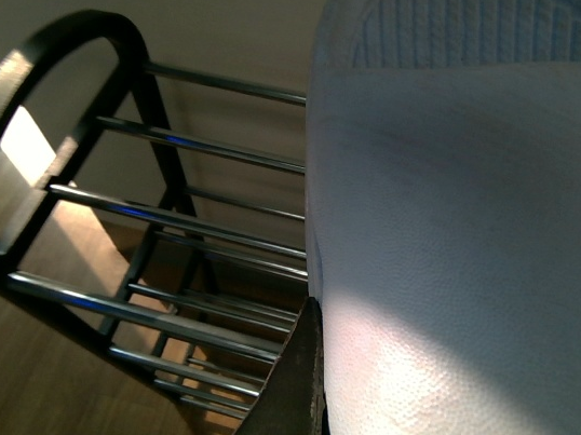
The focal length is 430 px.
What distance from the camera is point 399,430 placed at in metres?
0.060

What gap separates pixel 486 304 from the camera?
0.217 ft

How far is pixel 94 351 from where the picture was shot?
1.211ft

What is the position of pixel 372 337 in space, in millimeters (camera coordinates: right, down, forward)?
(13, 20, 70)

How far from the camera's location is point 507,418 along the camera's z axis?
6.1cm

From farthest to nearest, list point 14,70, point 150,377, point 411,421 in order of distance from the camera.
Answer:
point 150,377, point 14,70, point 411,421

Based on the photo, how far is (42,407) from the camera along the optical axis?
0.692m

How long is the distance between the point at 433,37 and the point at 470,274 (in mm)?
71

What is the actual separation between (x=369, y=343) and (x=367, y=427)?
13mm

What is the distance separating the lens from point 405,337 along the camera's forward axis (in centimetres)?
6.8

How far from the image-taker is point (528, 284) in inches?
2.65

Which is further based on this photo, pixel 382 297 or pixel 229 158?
pixel 229 158

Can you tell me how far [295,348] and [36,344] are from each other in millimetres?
824

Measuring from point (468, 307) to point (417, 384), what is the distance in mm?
14

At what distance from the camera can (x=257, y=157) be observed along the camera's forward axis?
27.9cm

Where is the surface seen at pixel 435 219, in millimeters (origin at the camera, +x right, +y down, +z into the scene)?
(25, 0, 73)

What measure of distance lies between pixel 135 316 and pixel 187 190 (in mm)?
238

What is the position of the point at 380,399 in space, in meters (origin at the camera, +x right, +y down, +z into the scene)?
(0.014, 0.027, 0.064)

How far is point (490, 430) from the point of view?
0.060 meters

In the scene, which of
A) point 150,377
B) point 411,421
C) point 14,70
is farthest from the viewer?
point 150,377

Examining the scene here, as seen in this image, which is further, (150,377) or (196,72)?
(150,377)

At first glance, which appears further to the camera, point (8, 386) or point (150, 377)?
point (8, 386)
